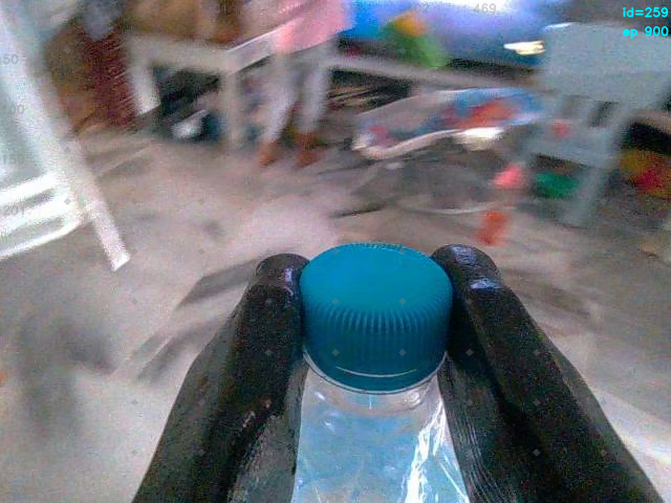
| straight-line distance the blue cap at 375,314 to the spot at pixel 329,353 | 1.2 cm. |
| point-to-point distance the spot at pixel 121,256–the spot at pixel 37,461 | 51.7 cm. |
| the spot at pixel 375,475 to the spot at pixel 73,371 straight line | 100.2 cm. |
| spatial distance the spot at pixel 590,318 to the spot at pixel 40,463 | 126.0 cm. |
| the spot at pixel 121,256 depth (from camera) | 114.5 cm. |
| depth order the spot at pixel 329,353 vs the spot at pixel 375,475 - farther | The spot at pixel 375,475. |
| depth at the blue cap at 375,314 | 7.1 cm. |
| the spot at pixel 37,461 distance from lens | 79.0 cm. |
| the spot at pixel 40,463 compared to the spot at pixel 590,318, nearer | The spot at pixel 40,463. |
